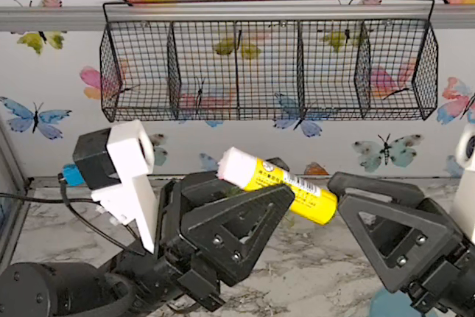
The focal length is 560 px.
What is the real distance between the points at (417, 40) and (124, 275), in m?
0.75
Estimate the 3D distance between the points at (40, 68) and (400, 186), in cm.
83.5
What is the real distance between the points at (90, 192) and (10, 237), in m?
0.91
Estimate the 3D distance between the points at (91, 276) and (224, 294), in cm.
64.4
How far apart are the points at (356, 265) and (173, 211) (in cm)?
74.1
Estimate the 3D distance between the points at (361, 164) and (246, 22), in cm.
44.4
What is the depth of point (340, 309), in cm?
103.2
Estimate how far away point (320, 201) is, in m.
0.41
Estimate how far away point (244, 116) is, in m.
0.97
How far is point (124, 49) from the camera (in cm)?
97.9
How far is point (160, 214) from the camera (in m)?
0.43
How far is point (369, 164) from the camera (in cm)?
125.0
